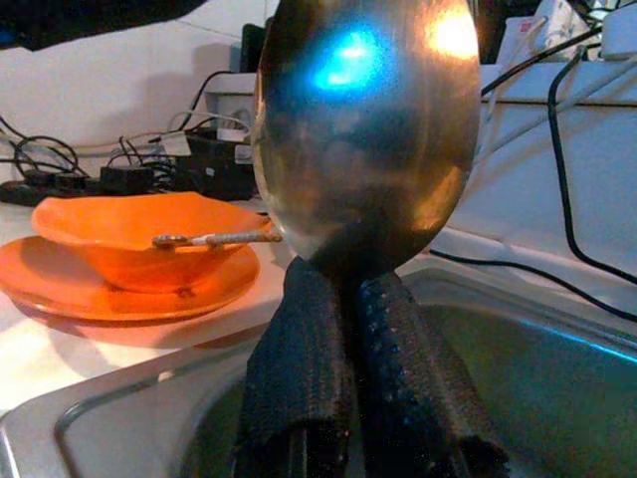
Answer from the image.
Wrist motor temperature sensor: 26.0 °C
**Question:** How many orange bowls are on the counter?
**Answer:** One bowl.

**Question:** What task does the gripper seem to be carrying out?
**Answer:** It seems to be holding and moving a metal utensil at a kitchen sink.

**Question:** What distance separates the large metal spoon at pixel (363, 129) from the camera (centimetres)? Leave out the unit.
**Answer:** 8.0

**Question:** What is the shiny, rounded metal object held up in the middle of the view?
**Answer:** It looks like the bowl of a large metal spoon.

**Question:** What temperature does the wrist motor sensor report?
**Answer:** 26.0 °C

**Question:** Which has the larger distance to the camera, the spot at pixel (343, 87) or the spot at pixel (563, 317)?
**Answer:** spot at pixel (563, 317)

